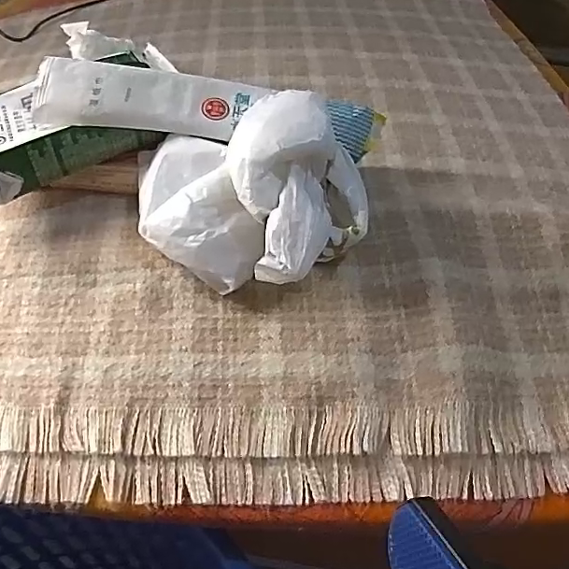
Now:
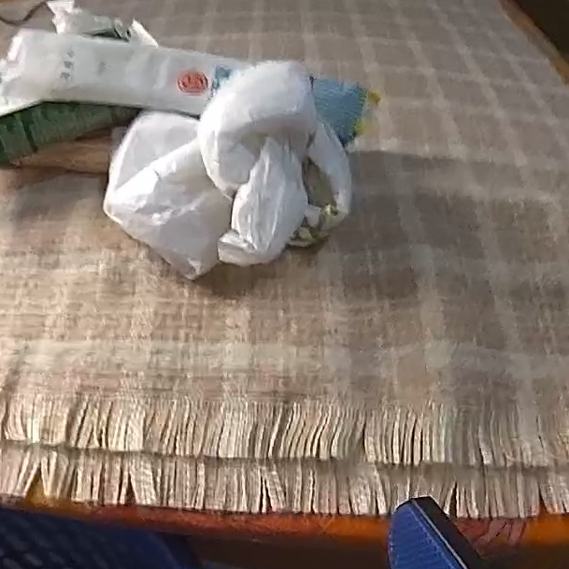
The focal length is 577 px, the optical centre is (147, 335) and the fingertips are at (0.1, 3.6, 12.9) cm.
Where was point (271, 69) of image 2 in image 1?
[292, 99]
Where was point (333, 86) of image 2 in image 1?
[342, 108]
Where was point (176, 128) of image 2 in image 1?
[202, 152]
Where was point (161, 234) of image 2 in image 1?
[196, 255]
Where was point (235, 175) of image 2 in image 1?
[266, 201]
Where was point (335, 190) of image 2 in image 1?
[354, 211]
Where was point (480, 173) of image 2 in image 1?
[479, 186]
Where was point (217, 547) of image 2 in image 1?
[257, 539]
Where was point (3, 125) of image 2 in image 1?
[34, 150]
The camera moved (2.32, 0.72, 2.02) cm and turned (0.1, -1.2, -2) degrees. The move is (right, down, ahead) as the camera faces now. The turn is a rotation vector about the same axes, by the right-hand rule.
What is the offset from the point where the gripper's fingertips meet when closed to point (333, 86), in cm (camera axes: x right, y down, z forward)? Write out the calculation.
Same point in image 1: (342, 108)
Lens distortion: too large to triangulate
Depth by eye: about 26.0 cm
Right of the camera: about 9.3 cm
Down from the camera: about -12.5 cm
Offset = (right, down, depth) - fingertips = (9.3, -12.5, 26.0) - (0.1, 3.6, 12.9) = (9.2, -16.1, 13.1) cm
Would the fingertips close on that exact spot? no
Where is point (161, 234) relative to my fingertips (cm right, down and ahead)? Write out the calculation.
Same point in image 1: (196, 255)
Lens distortion: small
Without the rotation = (196, 255) rotated by (-0.1, 1.2, 2) degrees = (211, 258)
Shift in x = 211 - 161 = 50 px
Pixels from centre = 211 - 147 = 64 px
Depth = (focal length * move right - pixels from centre * move ahead) / shift = (577 * 2.32 - 64 * 2.02) / 50 = (1338.64 - 129.28) / 50 = 1209.36 / 50 = 24.2 cm
Right of the camera = (x - centre x) * depth / focal length = (161 - 147) * 24.2 / 577 = 0.6 cm
Down from the camera = (y - centre y) * depth / focal length = (234 - 335) * 24.2 / 577 = -4.2 cm
Offset = (right, down, depth) - fingertips = (0.6, -4.2, 24.2) - (0.1, 3.6, 12.9) = (0.5, -7.8, 11.3) cm
Would the fingertips close on that exact spot? no
